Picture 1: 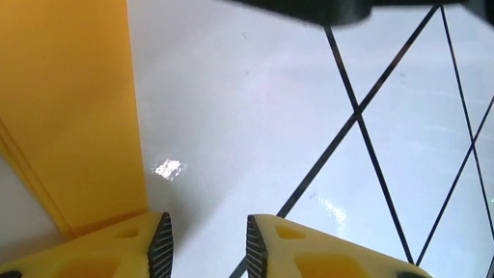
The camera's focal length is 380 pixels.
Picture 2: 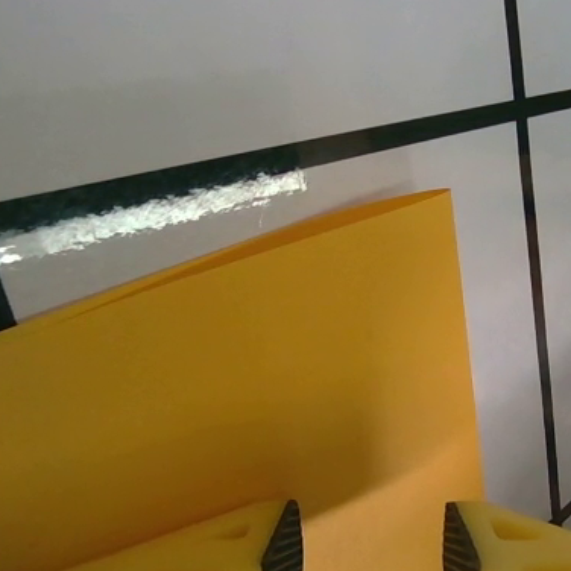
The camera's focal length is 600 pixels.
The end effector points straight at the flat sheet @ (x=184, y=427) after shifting 2.5 centimetres left and 2.3 centimetres up.
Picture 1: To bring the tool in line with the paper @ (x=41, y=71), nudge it left.
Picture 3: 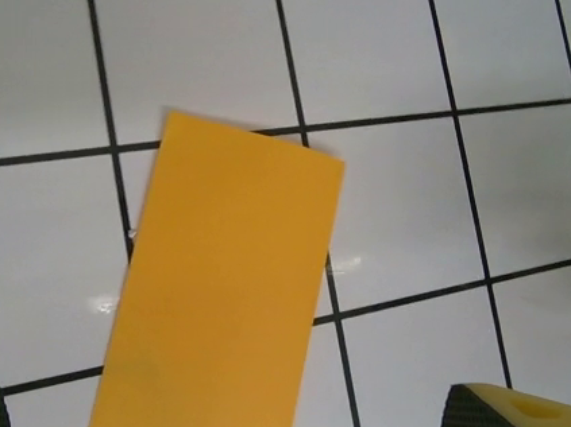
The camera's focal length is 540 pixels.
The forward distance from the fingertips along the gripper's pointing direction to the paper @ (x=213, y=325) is 13.8 centimetres.
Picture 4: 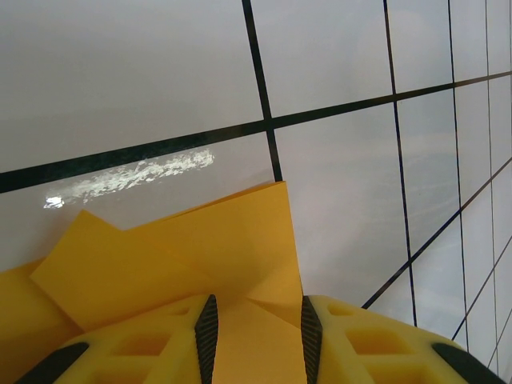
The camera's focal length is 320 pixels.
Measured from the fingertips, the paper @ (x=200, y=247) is 2.5 centimetres away.
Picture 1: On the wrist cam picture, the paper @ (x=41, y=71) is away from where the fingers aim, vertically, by 4.1 centimetres up.
